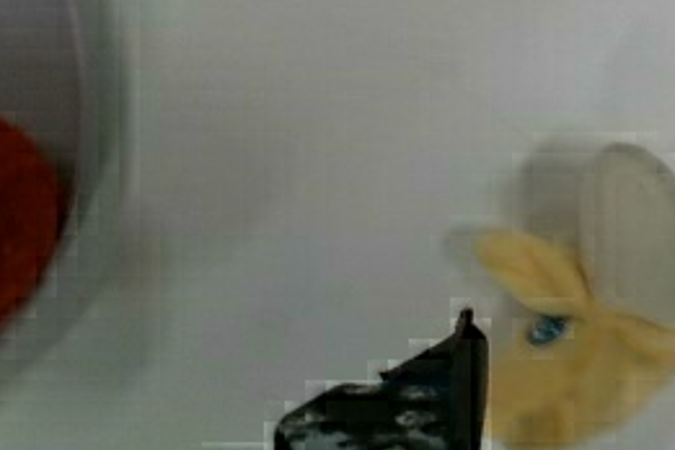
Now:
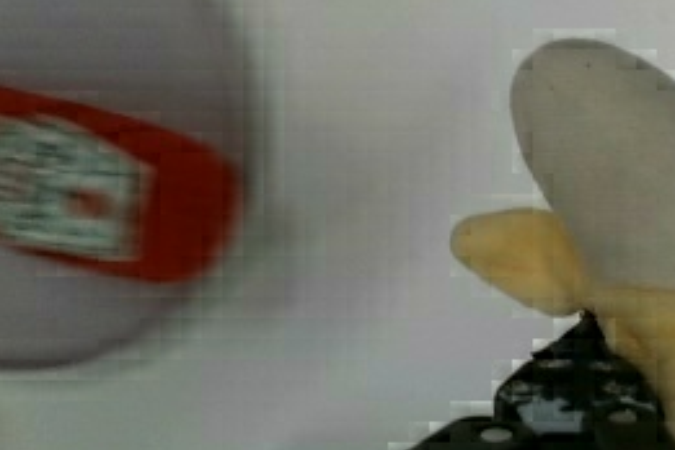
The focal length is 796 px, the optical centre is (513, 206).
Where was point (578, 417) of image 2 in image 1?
on the gripper
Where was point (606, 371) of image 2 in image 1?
on the gripper
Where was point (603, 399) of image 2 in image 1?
on the gripper
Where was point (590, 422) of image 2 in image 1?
on the gripper
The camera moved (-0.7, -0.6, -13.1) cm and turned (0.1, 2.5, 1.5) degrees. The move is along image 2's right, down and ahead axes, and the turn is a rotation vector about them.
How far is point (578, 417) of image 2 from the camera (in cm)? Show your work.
Match in image 1: it moves with the camera, so can't triangulate
Depth by eye ≈ 11.5 cm
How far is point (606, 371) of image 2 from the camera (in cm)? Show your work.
Match in image 1: it moves with the camera, so can't triangulate
Depth by eye ≈ 13.5 cm
